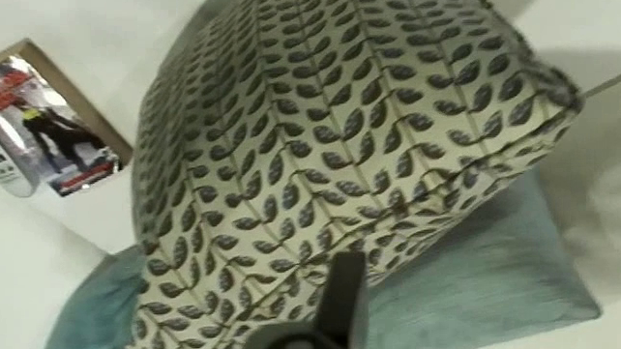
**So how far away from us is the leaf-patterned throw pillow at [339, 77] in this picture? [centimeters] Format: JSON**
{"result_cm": 49.6}

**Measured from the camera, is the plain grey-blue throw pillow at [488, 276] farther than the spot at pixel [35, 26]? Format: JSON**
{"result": false}

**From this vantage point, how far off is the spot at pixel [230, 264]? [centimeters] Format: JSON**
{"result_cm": 52.6}

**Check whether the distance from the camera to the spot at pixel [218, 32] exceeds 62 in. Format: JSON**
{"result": false}

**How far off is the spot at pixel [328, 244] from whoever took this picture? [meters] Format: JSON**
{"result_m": 0.507}

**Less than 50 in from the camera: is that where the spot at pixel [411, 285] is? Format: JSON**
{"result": true}

